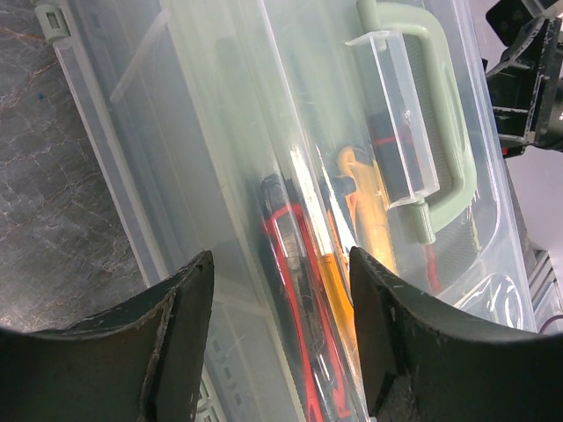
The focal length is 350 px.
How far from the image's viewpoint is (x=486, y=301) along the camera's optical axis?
0.726ft

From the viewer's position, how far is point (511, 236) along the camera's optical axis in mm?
227

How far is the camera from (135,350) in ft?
0.207

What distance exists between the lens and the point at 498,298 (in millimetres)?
224

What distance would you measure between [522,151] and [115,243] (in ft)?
1.126

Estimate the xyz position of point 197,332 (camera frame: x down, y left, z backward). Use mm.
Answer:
(38, 28, -107)

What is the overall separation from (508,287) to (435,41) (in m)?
0.163

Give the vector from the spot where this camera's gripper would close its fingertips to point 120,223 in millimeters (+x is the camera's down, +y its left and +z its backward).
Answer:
(-10, 138, -140)

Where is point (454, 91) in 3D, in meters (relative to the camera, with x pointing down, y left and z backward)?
(-0.066, -0.092, -0.189)

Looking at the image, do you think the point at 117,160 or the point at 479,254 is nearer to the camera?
the point at 117,160

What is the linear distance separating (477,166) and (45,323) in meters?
0.325

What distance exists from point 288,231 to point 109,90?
0.122 metres

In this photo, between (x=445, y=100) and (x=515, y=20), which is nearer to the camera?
(x=445, y=100)

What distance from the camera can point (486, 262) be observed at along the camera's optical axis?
22.2 centimetres

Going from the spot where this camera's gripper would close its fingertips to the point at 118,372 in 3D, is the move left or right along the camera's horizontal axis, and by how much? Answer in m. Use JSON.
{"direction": "left", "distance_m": 0.026}

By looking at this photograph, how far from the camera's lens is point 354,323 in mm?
129

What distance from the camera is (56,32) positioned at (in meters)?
0.170

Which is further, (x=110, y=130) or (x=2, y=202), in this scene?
(x=2, y=202)

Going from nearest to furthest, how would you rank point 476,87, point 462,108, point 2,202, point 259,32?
1. point 259,32
2. point 462,108
3. point 476,87
4. point 2,202

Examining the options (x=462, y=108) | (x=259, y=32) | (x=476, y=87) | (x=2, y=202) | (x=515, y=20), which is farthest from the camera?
(x=515, y=20)

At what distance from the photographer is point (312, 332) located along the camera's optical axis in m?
0.137

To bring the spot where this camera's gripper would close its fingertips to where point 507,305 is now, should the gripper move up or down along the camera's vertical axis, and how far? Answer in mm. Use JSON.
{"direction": "down", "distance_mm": 42}

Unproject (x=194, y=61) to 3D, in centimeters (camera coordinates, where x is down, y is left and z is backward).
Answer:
(-5.4, 3.3, -12.2)

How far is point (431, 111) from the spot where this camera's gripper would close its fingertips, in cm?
11.6

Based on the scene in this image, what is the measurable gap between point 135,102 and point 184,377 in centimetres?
12.8

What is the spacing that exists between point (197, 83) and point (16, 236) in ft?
0.717

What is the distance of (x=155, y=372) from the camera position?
7.3 centimetres
